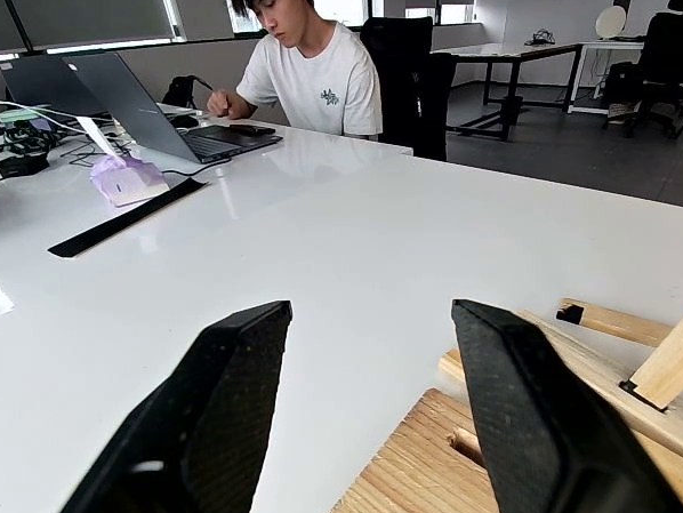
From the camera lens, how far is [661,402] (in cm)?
19.9

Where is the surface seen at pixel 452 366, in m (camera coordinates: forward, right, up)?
(0.257, 0.086, -0.085)

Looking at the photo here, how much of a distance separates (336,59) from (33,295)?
0.852m

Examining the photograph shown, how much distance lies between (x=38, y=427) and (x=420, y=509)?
303 millimetres

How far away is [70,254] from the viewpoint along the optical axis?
1.689ft

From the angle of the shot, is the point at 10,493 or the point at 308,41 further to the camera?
the point at 308,41

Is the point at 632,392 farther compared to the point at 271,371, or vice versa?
the point at 632,392

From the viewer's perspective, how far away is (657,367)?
0.642 feet

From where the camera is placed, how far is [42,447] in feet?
0.857

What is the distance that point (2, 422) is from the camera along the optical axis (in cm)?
28.3

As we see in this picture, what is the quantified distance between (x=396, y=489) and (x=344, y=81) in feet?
3.241

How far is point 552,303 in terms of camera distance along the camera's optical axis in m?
0.328

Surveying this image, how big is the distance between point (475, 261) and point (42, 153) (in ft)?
3.436

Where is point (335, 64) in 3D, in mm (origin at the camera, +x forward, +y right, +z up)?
(967, -15, 505)

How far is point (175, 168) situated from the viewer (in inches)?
31.80

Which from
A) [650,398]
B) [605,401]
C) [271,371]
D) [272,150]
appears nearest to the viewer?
[605,401]

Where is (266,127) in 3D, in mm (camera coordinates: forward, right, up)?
(1059, -216, 373)

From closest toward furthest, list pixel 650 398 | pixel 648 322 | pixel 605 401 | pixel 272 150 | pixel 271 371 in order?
pixel 605 401 < pixel 271 371 < pixel 650 398 < pixel 648 322 < pixel 272 150

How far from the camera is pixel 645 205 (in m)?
0.472

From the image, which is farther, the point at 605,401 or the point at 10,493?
the point at 10,493

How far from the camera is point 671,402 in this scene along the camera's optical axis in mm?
206

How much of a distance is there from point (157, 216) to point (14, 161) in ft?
1.776

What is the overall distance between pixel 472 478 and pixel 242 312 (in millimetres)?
174
